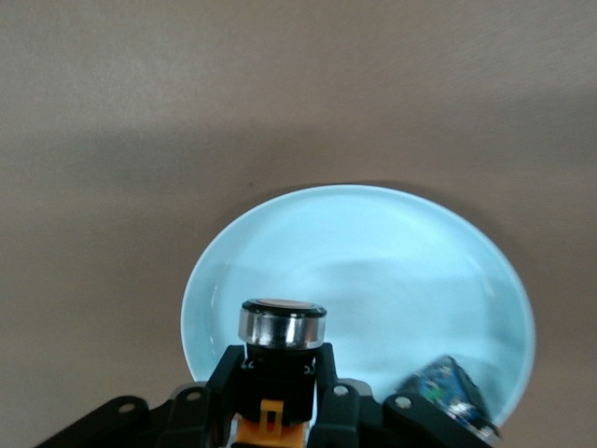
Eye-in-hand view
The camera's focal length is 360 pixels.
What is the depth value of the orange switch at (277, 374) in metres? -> 0.133 m.
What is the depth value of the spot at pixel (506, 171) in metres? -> 0.169 m.
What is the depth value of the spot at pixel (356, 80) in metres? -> 0.165 m.
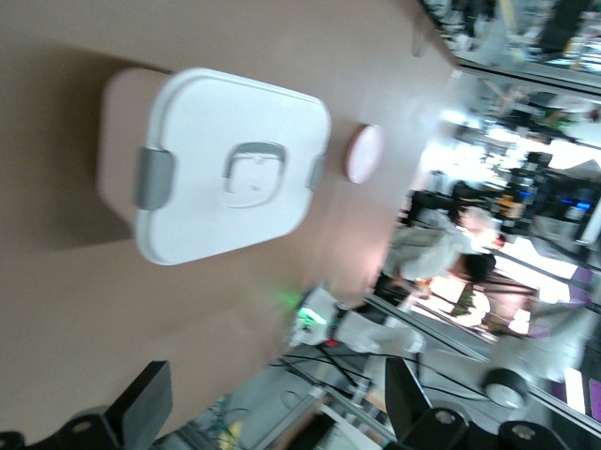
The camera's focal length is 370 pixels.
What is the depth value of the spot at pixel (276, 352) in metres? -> 1.224 m.
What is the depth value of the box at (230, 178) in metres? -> 0.451 m.
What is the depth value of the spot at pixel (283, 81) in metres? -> 0.700 m.
